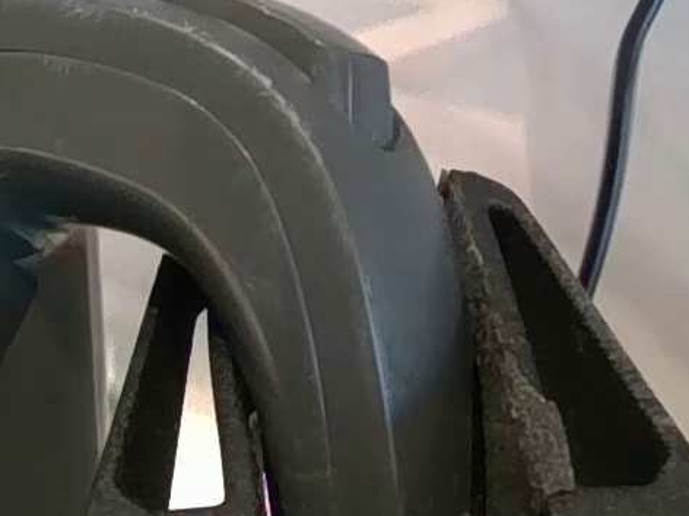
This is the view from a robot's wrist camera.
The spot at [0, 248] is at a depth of 11.3 cm.
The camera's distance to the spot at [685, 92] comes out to 31.1 cm.
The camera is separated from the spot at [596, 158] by 33.3 cm.
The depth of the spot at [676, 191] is 32.3 cm.
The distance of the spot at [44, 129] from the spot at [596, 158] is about 26.3 cm.
